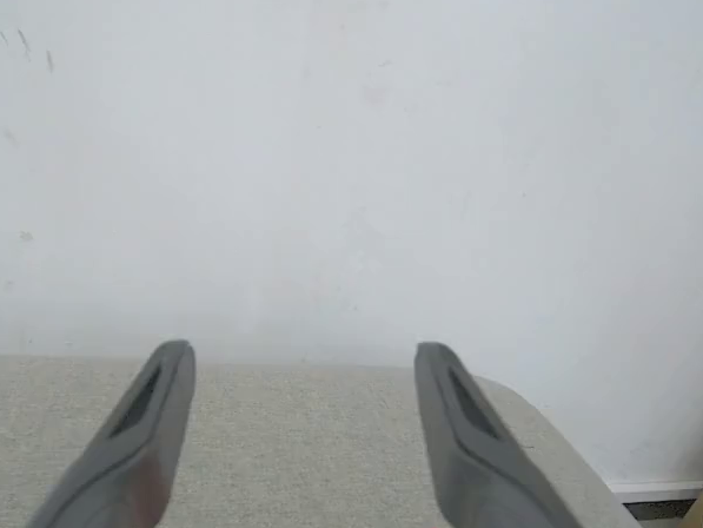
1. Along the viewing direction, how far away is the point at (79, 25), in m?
0.432 m
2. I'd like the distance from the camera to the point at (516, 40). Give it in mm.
527 mm
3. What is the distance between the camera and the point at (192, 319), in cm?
56.9 cm
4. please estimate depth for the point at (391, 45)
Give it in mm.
500 mm
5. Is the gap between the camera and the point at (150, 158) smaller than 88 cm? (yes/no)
yes
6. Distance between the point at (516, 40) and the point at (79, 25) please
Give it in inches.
14.4 in
